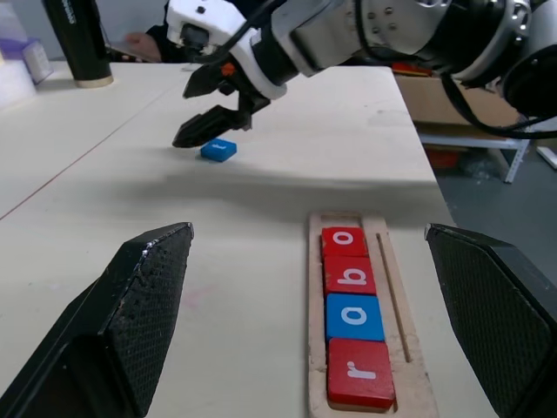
Looking at this photo, what's the depth of the long pale wooden tray at (365,228) in centimeters? -> 27.5
Looking at this photo, what's the depth of the point at (389,270) in centimeters? -> 23.6
Looking at this photo, what's the depth of the point at (464,56) in centimeters? -> 24.2
Looking at this photo, what's the depth of the point at (112,382) in centimeters? -> 6.2
Looking at this photo, what's the depth of the point at (305,214) in centimeters? -> 29.6
Looking at this photo, what's the depth of the point at (343,297) in centimeters? -> 20.9
From the camera, how far is the point at (530,300) in centimeters? -> 6.2
From where this photo was taken, how far away is the point at (406,154) in centimeters? -> 39.1
